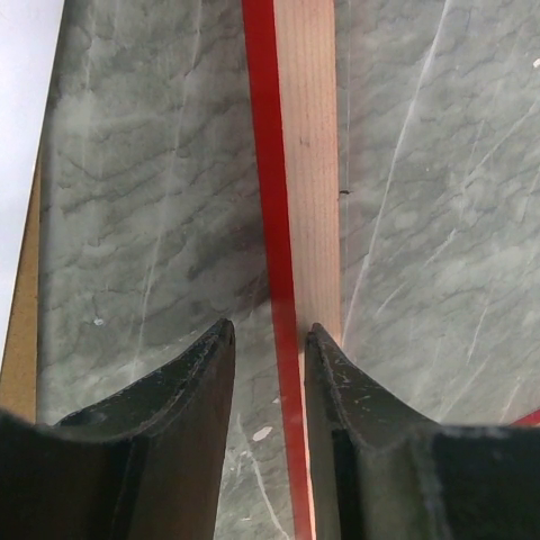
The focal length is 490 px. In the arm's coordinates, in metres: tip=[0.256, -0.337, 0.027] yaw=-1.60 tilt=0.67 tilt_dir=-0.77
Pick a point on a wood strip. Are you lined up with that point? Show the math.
Wood strip: at (20, 359)
Going straight down, the gripper lands at: (248, 308)
Error right in the picture: about -0.068 m
Error up in the picture: about 0.000 m
Picture right, in the arm's axes = (cos(yaw), sin(yaw)) = (cos(-1.60), sin(-1.60)) = (-0.029, -1.000)
Picture up, in the arm's axes = (-sin(yaw), cos(yaw)) = (1.000, -0.029)
Move = error right * picture right + error up * picture up = -0.068 * (-0.029, -1.000) + 0.000 * (1.000, -0.029) = (0.002, 0.068) m
Goal = tip + move = (0.256, -0.337) + (0.002, 0.068) = (0.258, -0.269) m
Distance to move = sqrt(0.002^2 + 0.068^2) = 0.068 m
Lined up (within 0.02 m)? 0.068 >= 0.02, so no
